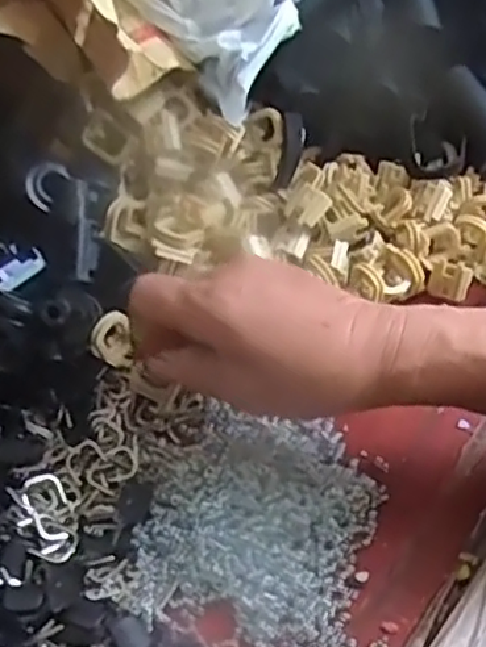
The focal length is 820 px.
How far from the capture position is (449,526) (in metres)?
0.353

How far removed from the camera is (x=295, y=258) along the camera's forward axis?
43.8 cm

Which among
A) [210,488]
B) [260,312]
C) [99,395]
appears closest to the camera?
[260,312]

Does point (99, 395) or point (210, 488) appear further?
point (99, 395)

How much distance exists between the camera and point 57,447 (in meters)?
0.395

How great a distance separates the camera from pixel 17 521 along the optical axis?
363 mm

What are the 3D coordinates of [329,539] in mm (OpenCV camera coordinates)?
(37, 93, 347)

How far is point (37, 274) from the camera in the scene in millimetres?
416

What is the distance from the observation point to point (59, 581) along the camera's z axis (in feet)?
1.113

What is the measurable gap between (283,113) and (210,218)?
0.276 ft

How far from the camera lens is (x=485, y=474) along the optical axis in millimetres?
368

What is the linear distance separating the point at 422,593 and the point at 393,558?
0.066 ft

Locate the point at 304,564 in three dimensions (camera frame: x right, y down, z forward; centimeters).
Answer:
(2.6, 10.2, 34.0)

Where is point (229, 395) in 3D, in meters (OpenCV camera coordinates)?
(-0.005, 0.030, 0.340)

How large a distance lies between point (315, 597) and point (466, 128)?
0.287m

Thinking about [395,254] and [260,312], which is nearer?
[260,312]

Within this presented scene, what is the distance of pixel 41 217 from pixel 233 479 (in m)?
0.174

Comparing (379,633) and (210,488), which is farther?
(210,488)

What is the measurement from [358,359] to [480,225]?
0.178m

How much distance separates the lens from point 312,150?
50.4 cm

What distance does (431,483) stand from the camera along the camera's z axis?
36.7 cm

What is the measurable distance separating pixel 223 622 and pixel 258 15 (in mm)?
307

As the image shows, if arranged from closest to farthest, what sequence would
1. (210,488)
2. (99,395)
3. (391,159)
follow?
(210,488), (99,395), (391,159)
